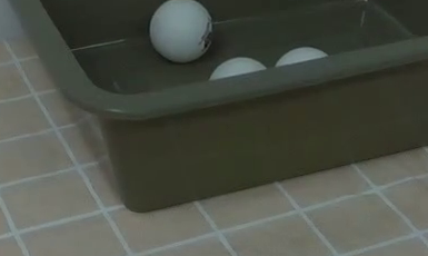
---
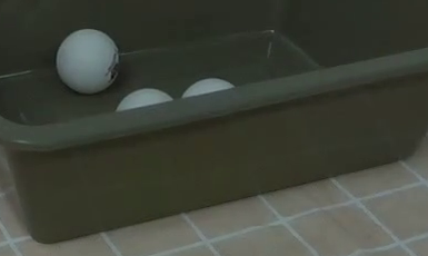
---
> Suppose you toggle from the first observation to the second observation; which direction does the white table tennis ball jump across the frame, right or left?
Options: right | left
left
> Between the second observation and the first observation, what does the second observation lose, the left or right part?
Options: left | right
left
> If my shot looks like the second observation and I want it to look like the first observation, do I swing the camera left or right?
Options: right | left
left
